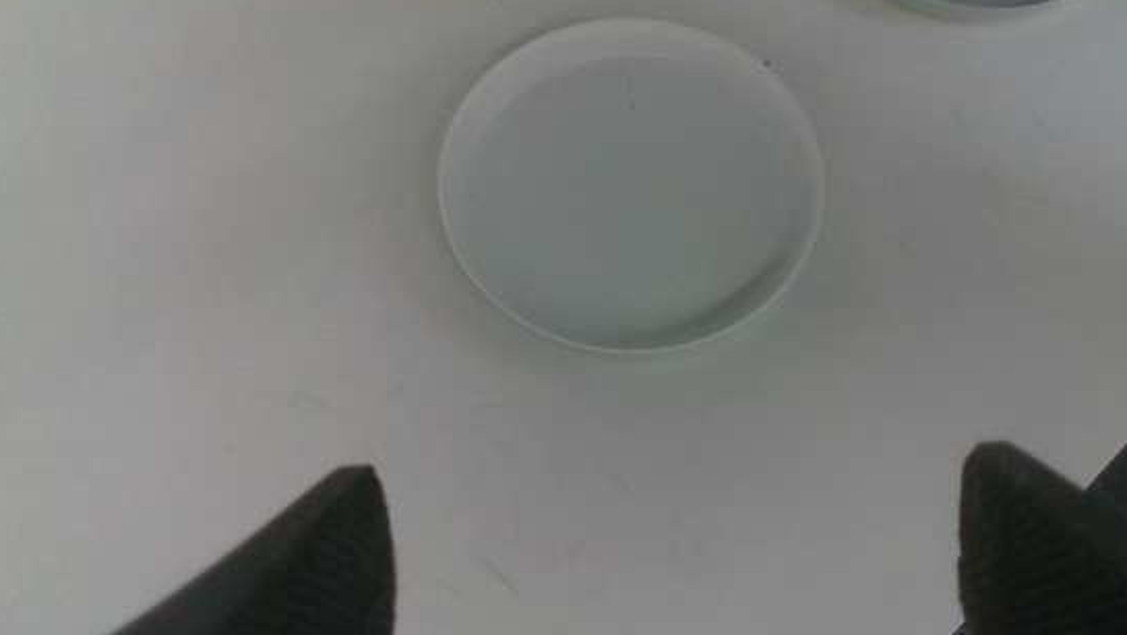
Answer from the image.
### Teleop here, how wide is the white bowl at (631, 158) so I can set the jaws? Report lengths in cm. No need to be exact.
About 19 centimeters, judging by the image.

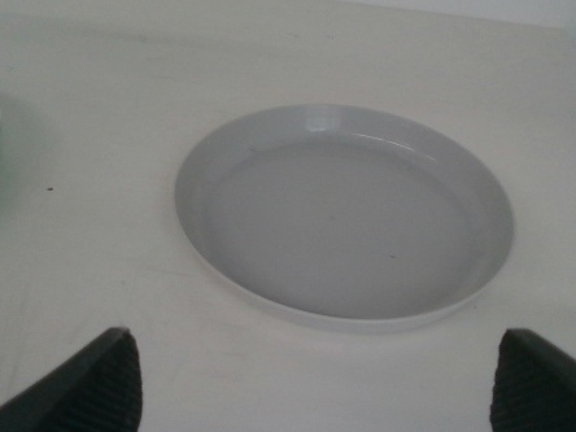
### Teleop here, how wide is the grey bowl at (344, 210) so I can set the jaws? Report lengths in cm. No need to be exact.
About 18 centimeters, judging by the image.

